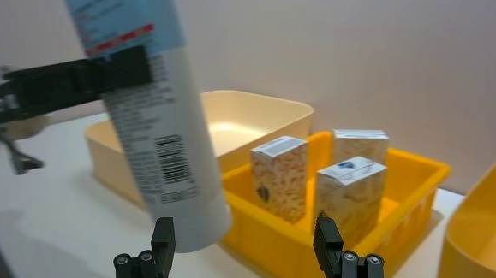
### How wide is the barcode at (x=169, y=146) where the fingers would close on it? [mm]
Best guess: 15 millimeters.

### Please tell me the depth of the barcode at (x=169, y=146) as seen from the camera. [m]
The barcode at (x=169, y=146) sits about 0.183 meters away.

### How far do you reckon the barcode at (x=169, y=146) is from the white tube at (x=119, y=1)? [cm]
Roughly 7.6 centimeters in a straight line.

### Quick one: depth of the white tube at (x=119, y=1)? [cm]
Its depth is about 16.1 centimeters.

